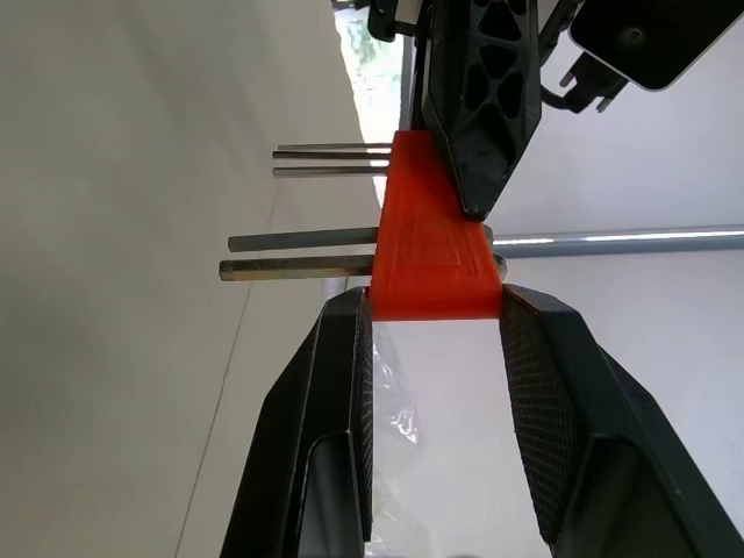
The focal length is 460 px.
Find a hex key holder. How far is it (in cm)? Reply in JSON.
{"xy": [433, 245], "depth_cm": 10.6}
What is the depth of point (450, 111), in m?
0.104
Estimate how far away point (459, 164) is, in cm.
10.8
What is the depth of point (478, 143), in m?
0.106
